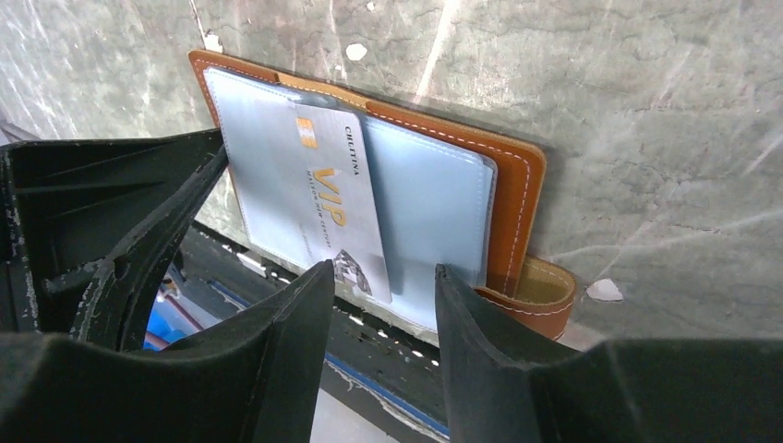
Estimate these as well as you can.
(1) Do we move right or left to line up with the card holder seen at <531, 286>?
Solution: The card holder seen at <531, 286> is positioned to the gripper's right.
